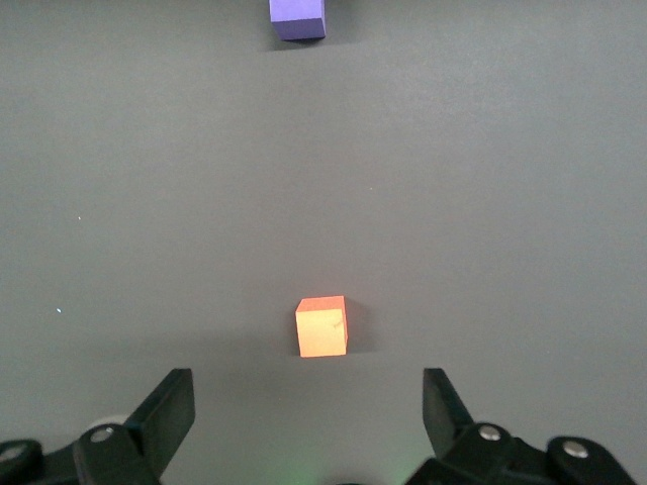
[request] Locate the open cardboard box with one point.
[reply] I don't see the open cardboard box anywhere in the frame.
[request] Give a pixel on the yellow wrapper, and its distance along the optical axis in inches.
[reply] I don't see a yellow wrapper.
[request] Where in the image can you see an orange block?
[reply] 320,325
[request] Calculate the distance from pixel 220,432 to pixel 408,442.
[reply] Roughly 11.4 inches.
[request] How far off is pixel 93,330 from whoever took this picture?
[reply] The camera is 23.7 inches from pixel 93,330.
